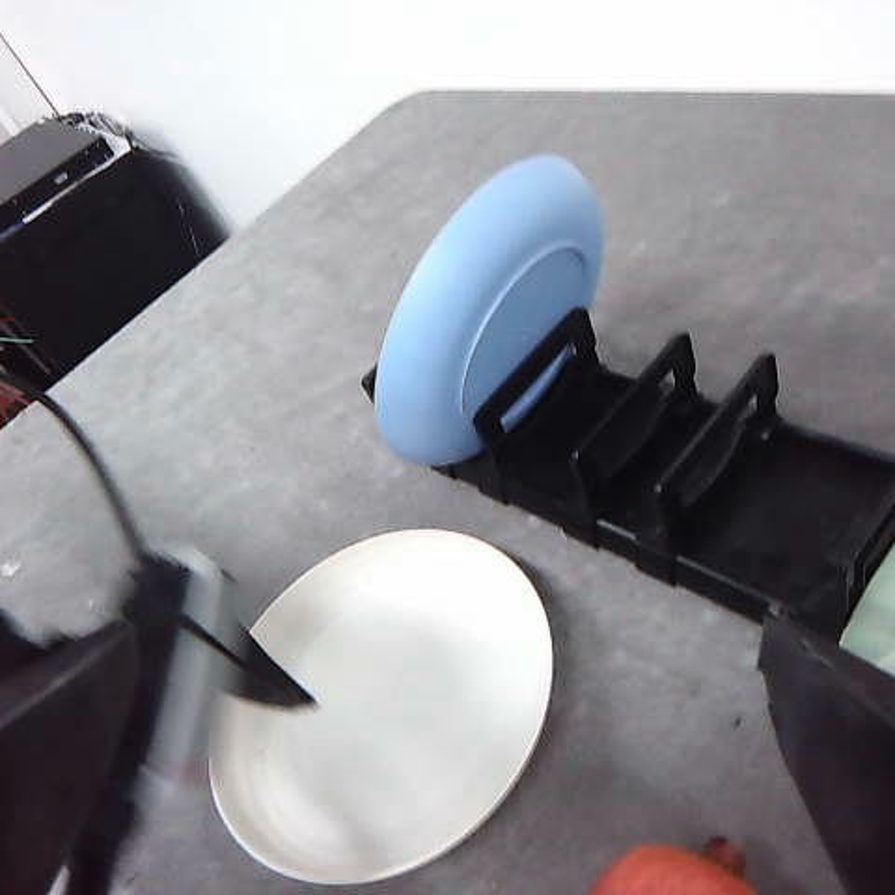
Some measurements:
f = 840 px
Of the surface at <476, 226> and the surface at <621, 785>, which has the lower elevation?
The surface at <621, 785>.
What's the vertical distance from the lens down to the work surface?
39.5cm.
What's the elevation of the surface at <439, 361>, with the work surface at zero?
13.9cm.
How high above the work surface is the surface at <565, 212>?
15.4cm.
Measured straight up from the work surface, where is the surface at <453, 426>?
8.4cm.
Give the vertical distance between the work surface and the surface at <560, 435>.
1.8cm.
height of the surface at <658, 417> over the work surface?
2.8cm.
